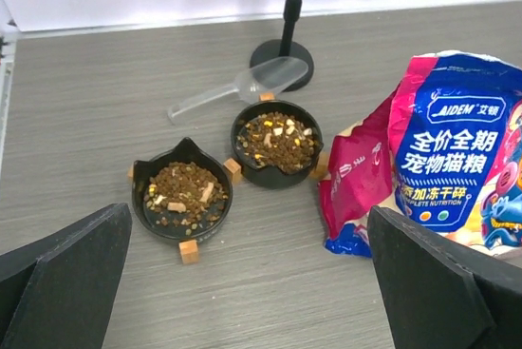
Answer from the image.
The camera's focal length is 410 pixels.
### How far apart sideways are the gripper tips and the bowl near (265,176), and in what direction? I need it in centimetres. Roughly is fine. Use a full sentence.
I need to move sideways to line up with the bowl near (265,176), and the move is 2 centimetres right.

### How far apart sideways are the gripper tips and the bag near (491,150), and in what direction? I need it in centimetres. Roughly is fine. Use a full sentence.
I need to move sideways to line up with the bag near (491,150), and the move is 22 centimetres right.

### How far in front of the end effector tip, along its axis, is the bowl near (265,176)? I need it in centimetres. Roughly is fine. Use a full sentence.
The forward distance from the fingertips along the gripper's axis to the bowl near (265,176) is 27 centimetres.

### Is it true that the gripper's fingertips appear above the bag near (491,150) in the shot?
No.

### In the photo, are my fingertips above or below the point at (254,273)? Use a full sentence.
The fingertips appear above the point at (254,273) in the photo.

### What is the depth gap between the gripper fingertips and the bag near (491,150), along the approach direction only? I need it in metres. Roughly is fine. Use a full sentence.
Ignoring sideways offset, the bag near (491,150) is ahead of the fingertips along the gripper's pointing direction by 0.17 metres.

